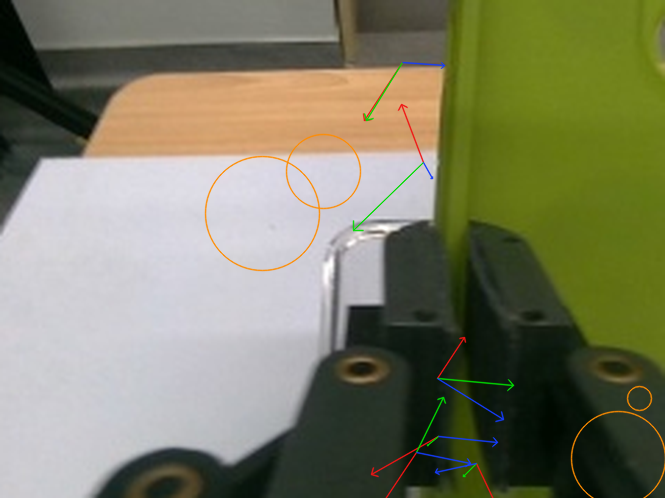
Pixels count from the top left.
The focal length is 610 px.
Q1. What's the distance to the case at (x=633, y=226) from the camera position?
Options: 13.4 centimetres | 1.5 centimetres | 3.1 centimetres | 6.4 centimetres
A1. 13.4 centimetres

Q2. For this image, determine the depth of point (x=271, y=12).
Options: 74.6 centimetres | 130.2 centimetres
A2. 130.2 centimetres

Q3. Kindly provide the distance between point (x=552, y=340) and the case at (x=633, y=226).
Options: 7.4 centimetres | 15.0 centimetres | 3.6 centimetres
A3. 7.4 centimetres

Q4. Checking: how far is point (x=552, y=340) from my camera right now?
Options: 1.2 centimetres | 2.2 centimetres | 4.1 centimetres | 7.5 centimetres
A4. 7.5 centimetres

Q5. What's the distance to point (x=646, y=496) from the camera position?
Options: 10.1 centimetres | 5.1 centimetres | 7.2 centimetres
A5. 5.1 centimetres

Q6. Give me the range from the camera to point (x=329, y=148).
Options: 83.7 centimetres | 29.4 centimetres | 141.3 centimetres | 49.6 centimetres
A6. 29.4 centimetres

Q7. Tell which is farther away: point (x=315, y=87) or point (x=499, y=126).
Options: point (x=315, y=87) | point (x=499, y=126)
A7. point (x=315, y=87)

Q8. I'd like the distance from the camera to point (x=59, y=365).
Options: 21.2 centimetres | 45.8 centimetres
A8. 21.2 centimetres

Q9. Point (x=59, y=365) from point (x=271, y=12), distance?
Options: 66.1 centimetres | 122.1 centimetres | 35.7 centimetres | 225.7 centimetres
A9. 122.1 centimetres

